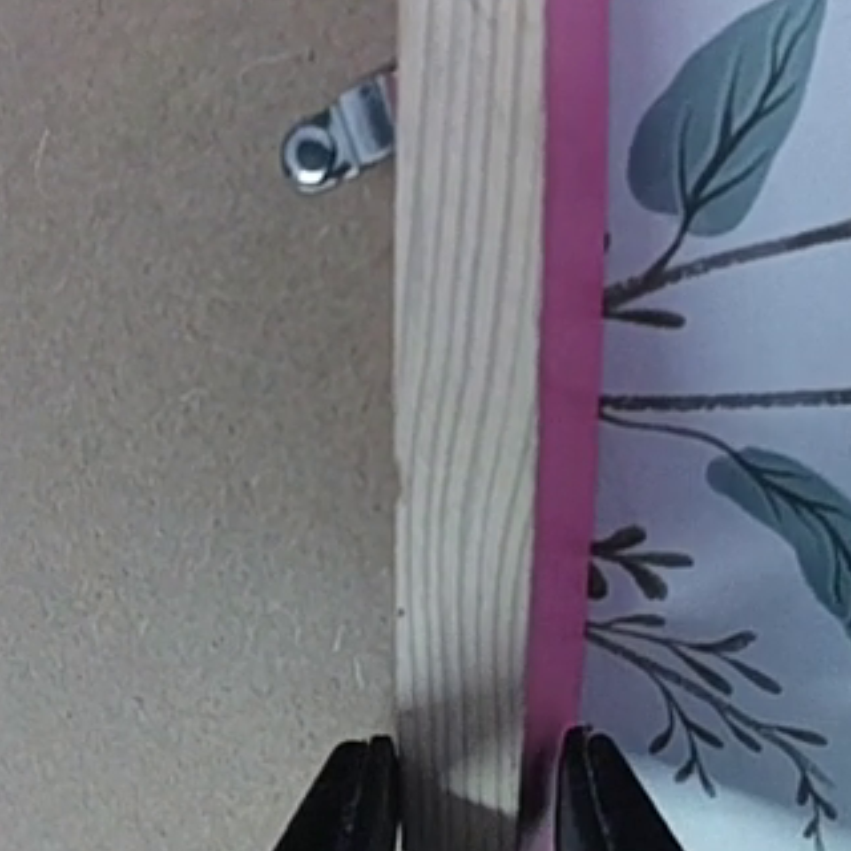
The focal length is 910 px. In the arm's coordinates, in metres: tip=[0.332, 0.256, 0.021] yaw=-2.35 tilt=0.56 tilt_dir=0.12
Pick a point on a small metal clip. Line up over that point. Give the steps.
Small metal clip: pixel (339, 142)
Going straight down, the gripper lands at: (486, 758)
Error right in the image ≈ -0.014 m
Error up in the image ≈ 0.070 m
Image right, in the arm's axes = (cos(yaw), sin(yaw)) = (cos(-2.35), sin(-2.35)) = (-0.703, -0.711)
Image up, in the arm's axes = (-sin(yaw), cos(yaw)) = (0.711, -0.703)
Move = error right × image right + error up × image up = -0.014 × (-0.703, -0.711) + 0.070 × (0.711, -0.703) = (0.060, -0.039) m
Target = tip + move = (0.332, 0.256) + (0.060, -0.039) = (0.392, 0.217) m
Distance to move = √(0.060² + (-0.039)²) = 0.072 m
Lined up before moving (within 0.02 m)? 0.072 ≥ 0.02, so no
